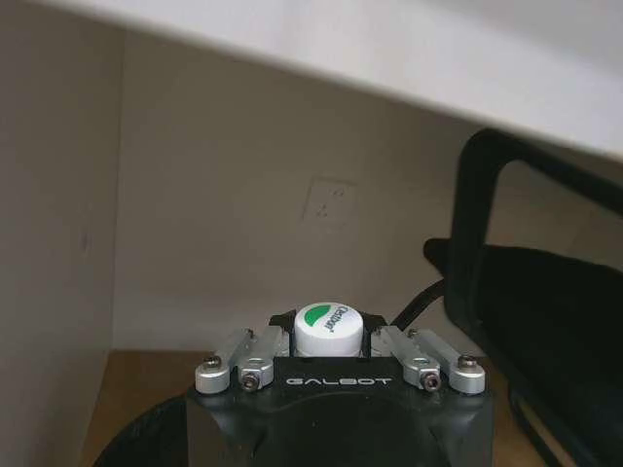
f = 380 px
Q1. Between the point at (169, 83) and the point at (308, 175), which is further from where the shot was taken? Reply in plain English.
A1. Of the point at (308, 175) and the point at (169, 83), the more distant from the viewpoint is the point at (308, 175).

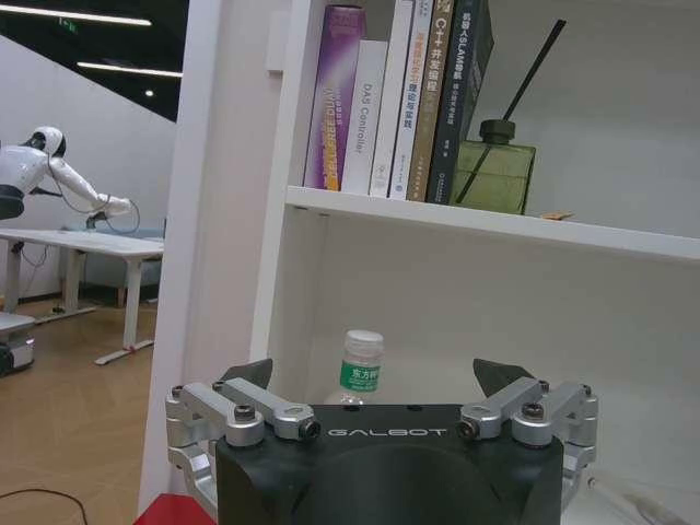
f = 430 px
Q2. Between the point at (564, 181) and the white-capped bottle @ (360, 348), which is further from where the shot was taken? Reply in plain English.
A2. Of the white-capped bottle @ (360, 348) and the point at (564, 181), the more distant from the viewpoint is the point at (564, 181).

